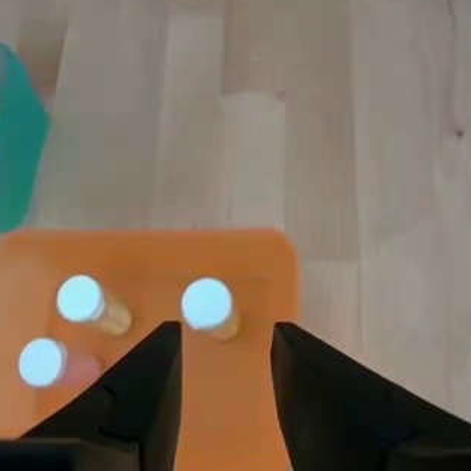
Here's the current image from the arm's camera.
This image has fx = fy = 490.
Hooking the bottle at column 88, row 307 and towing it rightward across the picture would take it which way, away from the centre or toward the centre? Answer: toward the centre
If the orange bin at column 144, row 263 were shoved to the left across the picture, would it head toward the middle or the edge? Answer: the edge
